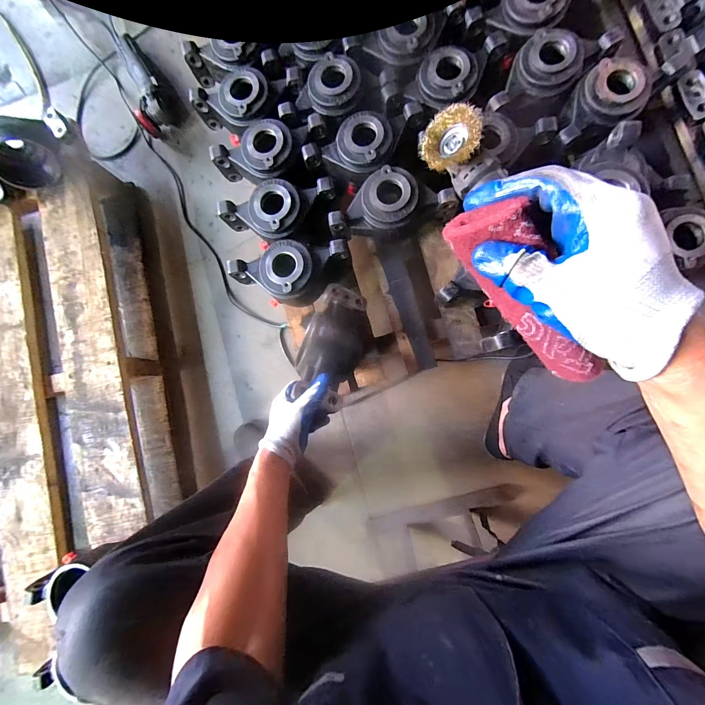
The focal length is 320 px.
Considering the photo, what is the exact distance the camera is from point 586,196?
18.2cm

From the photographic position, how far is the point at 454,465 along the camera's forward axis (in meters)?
0.722

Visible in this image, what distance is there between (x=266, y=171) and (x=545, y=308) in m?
0.592

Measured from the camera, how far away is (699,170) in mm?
589

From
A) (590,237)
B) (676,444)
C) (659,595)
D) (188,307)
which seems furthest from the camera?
(188,307)

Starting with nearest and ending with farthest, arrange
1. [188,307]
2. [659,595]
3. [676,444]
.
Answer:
[676,444], [659,595], [188,307]

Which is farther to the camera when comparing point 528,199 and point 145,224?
point 145,224

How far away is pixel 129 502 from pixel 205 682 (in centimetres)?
57.3

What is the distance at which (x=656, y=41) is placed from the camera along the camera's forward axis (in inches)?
22.52

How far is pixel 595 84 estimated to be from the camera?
0.535 m

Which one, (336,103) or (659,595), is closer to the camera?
(659,595)

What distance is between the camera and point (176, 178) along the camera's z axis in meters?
0.853

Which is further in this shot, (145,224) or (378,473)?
(145,224)

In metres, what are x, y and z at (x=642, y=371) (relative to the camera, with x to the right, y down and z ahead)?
(0.172, 0.011, 0.192)

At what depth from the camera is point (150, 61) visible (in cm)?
88.3

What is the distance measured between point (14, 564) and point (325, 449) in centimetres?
70.7

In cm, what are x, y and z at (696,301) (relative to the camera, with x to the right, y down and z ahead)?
(18.5, -2.7, 17.3)

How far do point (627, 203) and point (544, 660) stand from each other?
29.8cm

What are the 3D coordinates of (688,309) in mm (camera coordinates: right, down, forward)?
(179, -23, 172)

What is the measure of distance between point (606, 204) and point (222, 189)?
88.3 centimetres

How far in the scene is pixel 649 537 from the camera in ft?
0.946

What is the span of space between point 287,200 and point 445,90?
0.335m

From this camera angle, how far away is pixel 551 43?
55.3cm
